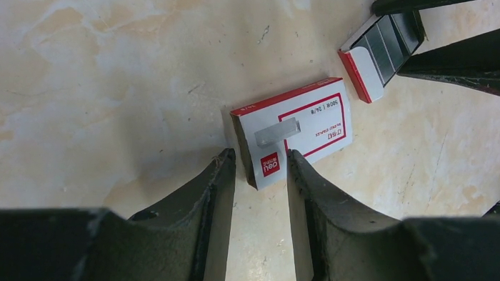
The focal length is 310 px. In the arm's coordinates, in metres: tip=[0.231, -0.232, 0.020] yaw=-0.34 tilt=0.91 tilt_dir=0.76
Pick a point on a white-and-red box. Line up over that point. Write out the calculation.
White-and-red box: at (299, 121)
Where the gripper would land: (259, 157)
Error right in the image: about 0.024 m
Error up in the image: about 0.017 m
Image right, in the arm's axes = (cos(yaw), sin(yaw)) = (cos(-0.34), sin(-0.34)) = (0.943, -0.333)
Image up, in the arm's axes = (-sin(yaw), cos(yaw)) = (0.333, 0.943)
Move = error right * image right + error up * image up = 0.024 * (0.943, -0.333) + 0.017 * (0.333, 0.943) = (0.028, 0.008) m
New position = tip + move = (0.231, -0.232) + (0.028, 0.008) = (0.259, -0.224) m
Distance to move = sqrt(0.028^2 + 0.008^2) = 0.029 m
Lined up before moving (within 0.02 m)? 0.029 >= 0.02, so no
